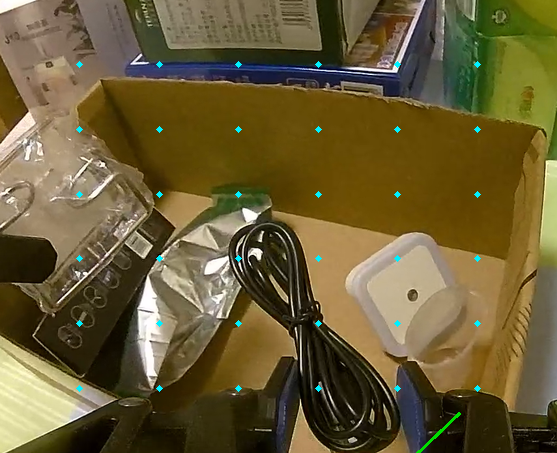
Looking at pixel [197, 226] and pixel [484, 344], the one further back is pixel [197, 226].
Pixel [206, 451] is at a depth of seventy-three millimetres.
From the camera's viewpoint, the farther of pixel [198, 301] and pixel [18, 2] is pixel [18, 2].
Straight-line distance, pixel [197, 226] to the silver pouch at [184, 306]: sixty-five millimetres.
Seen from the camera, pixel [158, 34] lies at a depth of four hundred nineteen millimetres.
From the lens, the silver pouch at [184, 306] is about three hundred thirty millimetres away.
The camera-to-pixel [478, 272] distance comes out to three hundred thirty-five millimetres.
